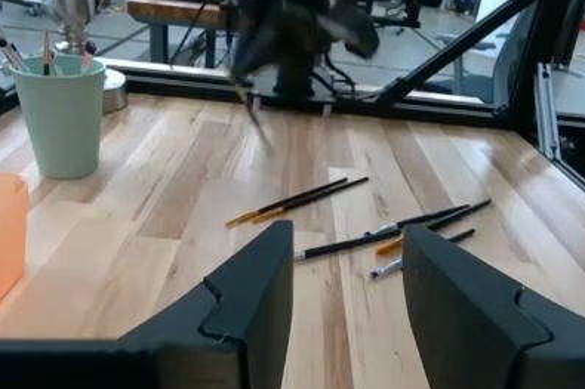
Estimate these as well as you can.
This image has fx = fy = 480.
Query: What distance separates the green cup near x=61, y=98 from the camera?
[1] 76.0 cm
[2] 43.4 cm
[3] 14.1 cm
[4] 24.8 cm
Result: 2
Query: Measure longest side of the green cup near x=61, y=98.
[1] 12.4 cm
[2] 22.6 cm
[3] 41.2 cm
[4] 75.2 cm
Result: 1
